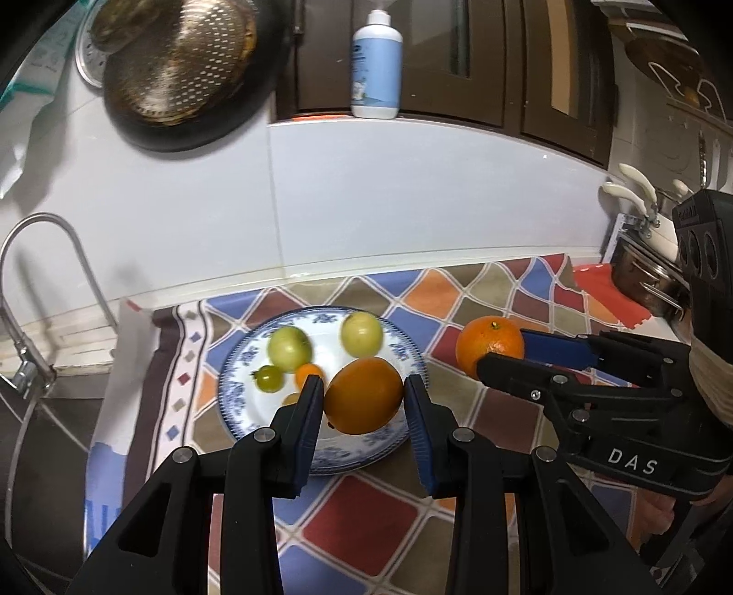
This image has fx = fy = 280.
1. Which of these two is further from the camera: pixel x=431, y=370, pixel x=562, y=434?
Probably pixel x=431, y=370.
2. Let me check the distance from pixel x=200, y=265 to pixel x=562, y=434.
roughly 39.7 cm
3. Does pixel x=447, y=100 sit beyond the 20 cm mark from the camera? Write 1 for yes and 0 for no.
1
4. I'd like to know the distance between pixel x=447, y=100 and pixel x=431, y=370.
39.1 cm
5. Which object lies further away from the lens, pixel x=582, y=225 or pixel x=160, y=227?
Pixel x=582, y=225 lies farther out.
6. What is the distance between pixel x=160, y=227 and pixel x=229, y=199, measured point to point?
Looks like 10.2 cm.
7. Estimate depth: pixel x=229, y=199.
I'd say 29.0 cm.
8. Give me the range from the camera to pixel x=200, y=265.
32.7 cm or so.
